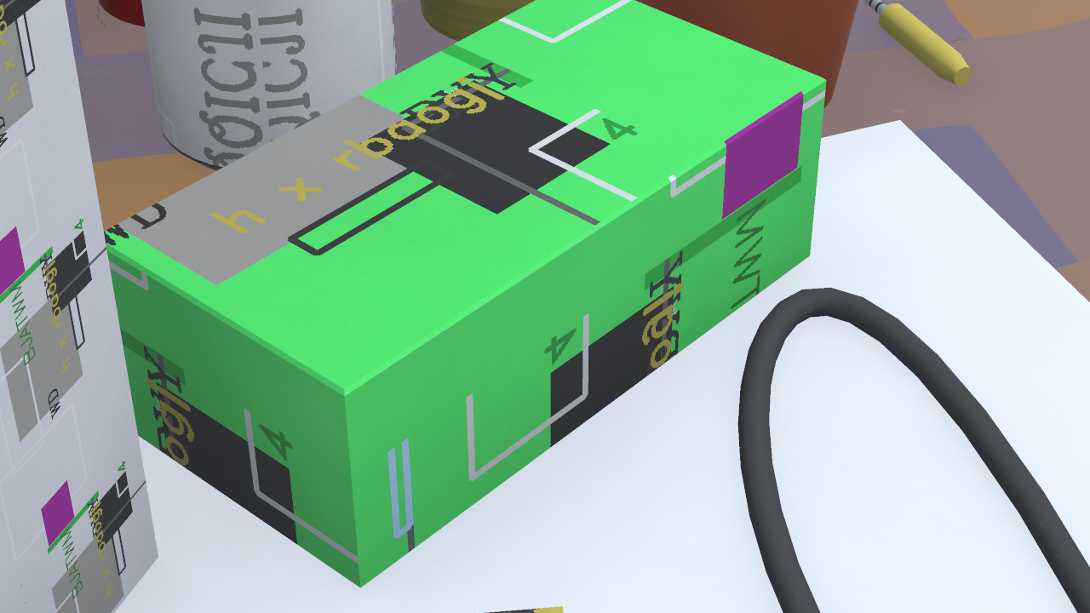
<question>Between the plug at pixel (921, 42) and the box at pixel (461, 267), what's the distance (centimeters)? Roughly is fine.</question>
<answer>22 cm</answer>
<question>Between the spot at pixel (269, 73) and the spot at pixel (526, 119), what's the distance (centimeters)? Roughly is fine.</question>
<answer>9 cm</answer>
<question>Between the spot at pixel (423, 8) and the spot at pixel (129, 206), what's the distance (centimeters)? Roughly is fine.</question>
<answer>12 cm</answer>
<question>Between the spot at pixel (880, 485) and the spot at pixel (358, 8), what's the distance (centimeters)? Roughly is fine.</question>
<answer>19 cm</answer>
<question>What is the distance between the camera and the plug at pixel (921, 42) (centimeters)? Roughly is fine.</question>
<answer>57 cm</answer>
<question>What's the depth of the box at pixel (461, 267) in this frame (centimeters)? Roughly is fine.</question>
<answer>40 cm</answer>
